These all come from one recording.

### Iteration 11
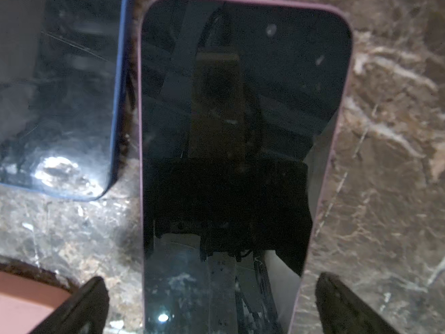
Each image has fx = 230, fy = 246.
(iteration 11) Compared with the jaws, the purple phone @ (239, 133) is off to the right.

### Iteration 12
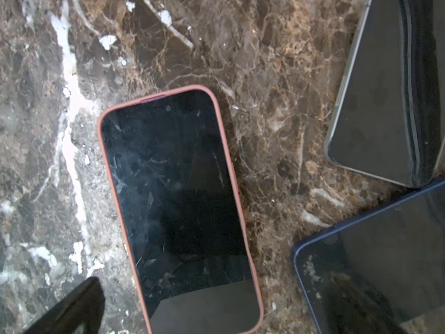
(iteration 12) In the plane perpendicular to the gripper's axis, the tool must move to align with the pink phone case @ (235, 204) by 0.016 metres to the right and 0.001 metres up.
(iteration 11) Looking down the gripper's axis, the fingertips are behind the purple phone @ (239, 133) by 0.016 metres.
